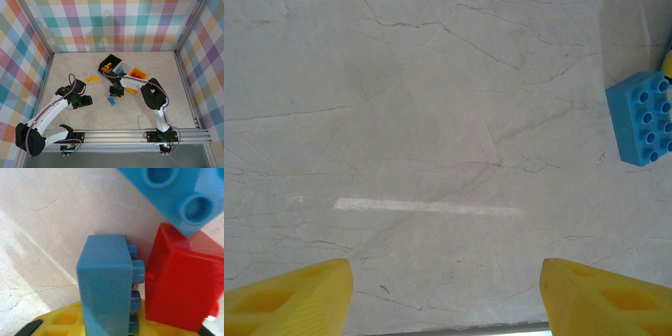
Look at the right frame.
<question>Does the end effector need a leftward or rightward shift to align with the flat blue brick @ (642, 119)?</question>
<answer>Right</answer>
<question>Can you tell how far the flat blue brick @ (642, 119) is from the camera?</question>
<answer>19.1 cm</answer>
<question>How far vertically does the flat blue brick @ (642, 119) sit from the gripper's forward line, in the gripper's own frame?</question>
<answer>Up 2.0 cm</answer>
